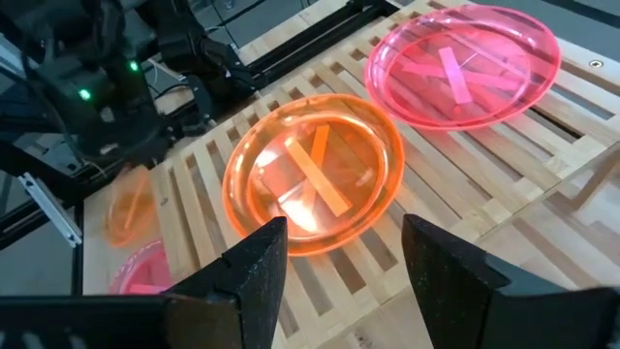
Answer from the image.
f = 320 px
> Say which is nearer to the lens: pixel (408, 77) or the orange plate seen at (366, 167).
The orange plate seen at (366, 167)
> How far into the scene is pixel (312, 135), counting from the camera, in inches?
11.7 in
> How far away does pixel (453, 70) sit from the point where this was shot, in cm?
28.9 cm
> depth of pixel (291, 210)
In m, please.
0.259 m
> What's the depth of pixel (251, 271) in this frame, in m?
0.066 m
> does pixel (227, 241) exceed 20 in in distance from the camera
No
